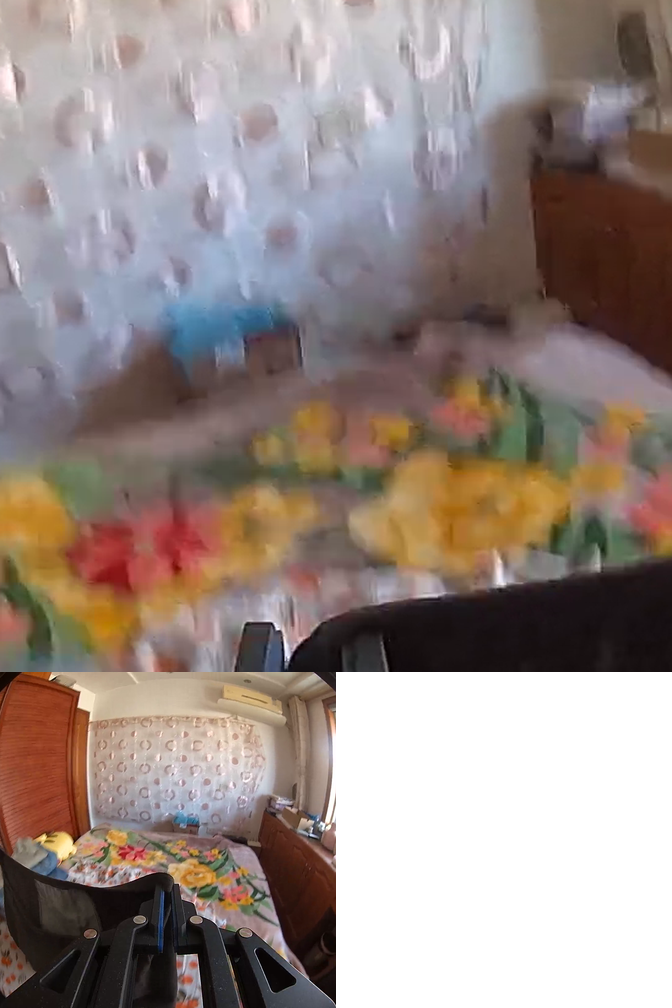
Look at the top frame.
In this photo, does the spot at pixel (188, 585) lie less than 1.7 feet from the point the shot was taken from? no
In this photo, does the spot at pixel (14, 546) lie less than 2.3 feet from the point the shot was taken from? no
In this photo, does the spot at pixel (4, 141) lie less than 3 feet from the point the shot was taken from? no
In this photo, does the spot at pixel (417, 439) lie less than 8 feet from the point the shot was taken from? yes
